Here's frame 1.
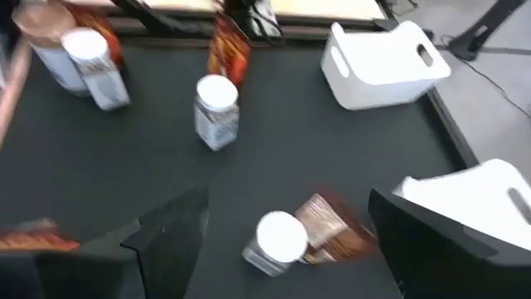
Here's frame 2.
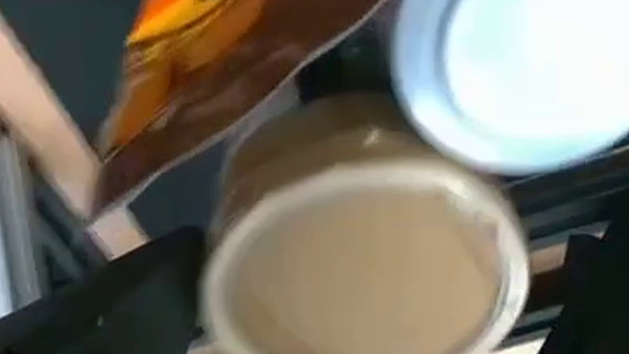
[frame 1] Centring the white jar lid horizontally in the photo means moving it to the right.
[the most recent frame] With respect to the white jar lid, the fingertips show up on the left side of the frame.
